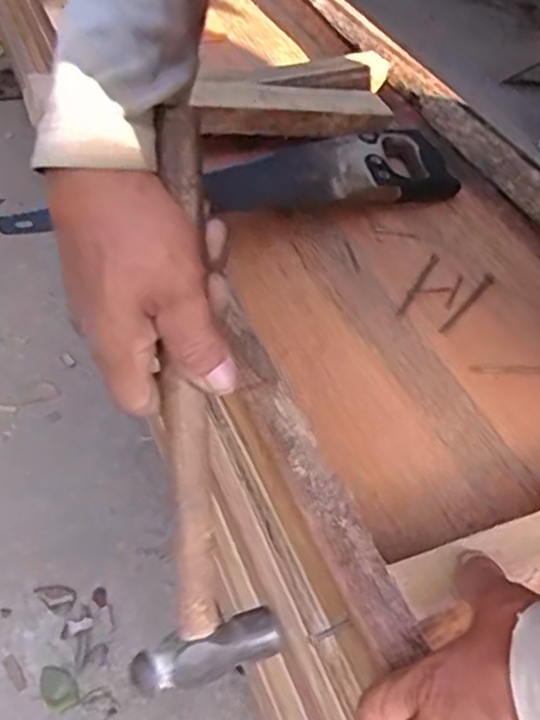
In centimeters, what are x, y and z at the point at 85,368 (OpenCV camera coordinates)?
(-32.5, 1.3, 123.3)

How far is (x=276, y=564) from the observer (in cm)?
59.2

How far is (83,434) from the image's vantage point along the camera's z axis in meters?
1.15

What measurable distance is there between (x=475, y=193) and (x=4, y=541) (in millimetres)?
777

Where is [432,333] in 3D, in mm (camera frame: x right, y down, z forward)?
(146, -25, 668)

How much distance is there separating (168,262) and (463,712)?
10.06 inches

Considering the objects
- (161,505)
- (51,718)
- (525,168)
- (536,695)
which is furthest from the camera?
(161,505)

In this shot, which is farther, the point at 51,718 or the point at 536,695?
the point at 51,718

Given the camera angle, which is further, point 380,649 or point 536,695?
point 380,649

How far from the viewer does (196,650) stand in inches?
14.67

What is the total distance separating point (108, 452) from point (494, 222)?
0.68 meters

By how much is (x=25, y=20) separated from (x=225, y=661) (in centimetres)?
118.7

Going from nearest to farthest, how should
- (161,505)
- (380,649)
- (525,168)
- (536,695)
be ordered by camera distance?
(536,695) → (380,649) → (525,168) → (161,505)

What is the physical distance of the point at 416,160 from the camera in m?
0.81

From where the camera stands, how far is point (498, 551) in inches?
18.21

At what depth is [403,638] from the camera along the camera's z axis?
42.1 centimetres

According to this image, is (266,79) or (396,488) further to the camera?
(266,79)

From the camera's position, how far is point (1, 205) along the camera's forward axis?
155.6 centimetres

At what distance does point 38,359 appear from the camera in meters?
1.24

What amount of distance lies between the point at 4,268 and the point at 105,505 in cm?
58.7

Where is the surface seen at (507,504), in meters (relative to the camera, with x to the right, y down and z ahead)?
(0.175, 0.107, 0.558)

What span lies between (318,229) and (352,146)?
12.1 cm

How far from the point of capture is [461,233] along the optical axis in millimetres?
773
